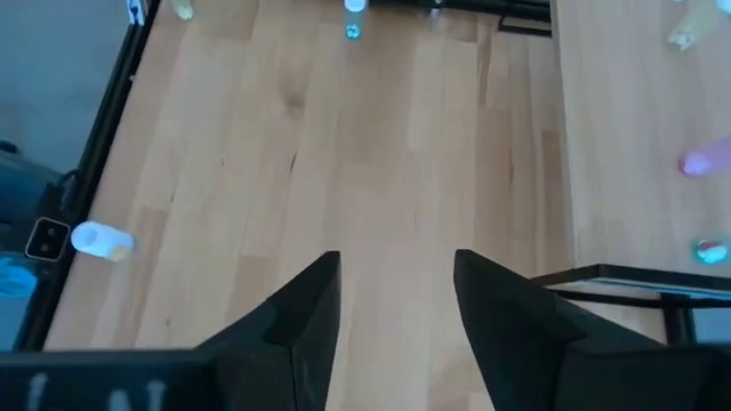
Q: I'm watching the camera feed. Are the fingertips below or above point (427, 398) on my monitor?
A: Above.
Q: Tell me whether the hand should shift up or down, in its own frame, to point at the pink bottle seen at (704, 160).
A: Down.
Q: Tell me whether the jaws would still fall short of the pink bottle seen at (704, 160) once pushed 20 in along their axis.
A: No.
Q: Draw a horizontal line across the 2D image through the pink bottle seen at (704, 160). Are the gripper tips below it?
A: Yes.
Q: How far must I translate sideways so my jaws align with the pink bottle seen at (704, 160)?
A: Right by 11.5 in.
